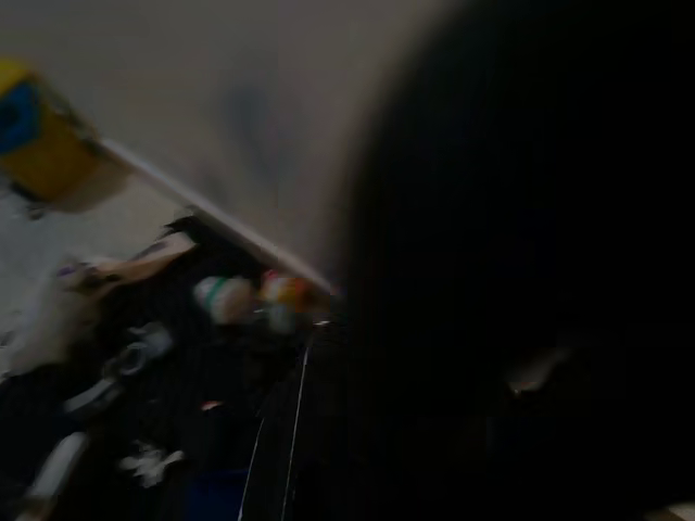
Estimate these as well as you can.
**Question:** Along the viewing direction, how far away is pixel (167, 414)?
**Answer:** Approximately 0.727 meters.

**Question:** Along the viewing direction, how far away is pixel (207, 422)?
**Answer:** Approximately 0.702 meters.

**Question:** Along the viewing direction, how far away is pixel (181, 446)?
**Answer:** Approximately 0.688 meters.

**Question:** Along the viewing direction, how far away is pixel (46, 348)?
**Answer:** Approximately 0.769 meters.

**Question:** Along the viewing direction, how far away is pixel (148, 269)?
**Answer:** Approximately 0.882 meters.

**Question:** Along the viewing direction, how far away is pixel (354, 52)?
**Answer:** Approximately 0.320 meters.

